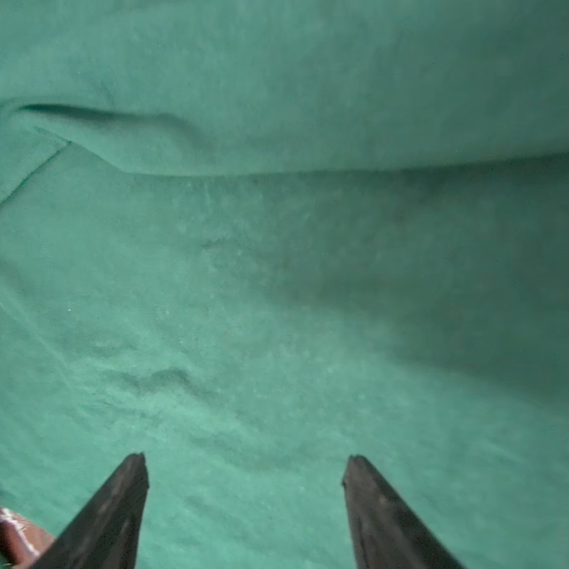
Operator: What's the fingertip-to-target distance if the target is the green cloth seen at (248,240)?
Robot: 8.5 centimeters.
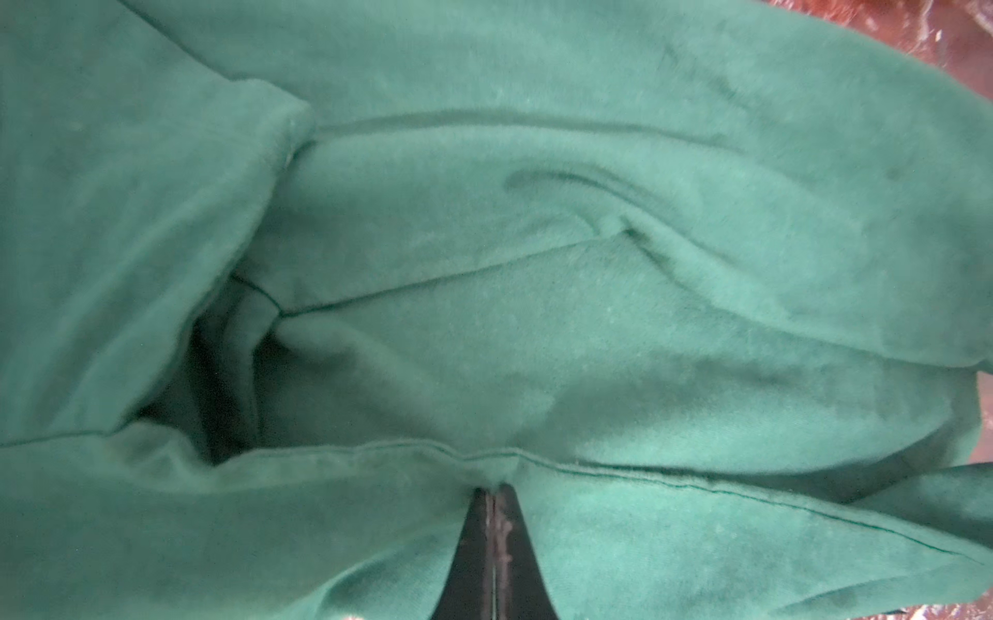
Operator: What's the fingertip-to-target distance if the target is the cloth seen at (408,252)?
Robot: 7.7 centimeters.
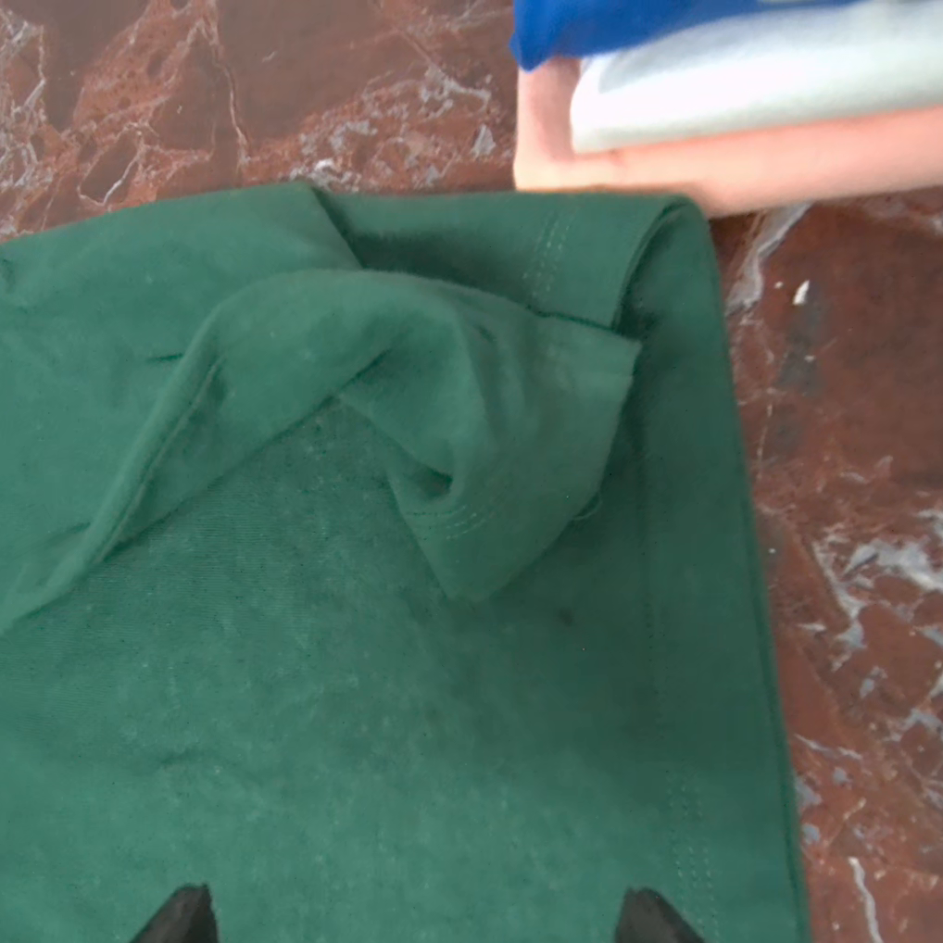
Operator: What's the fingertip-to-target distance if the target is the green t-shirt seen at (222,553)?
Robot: 12.1 centimeters.
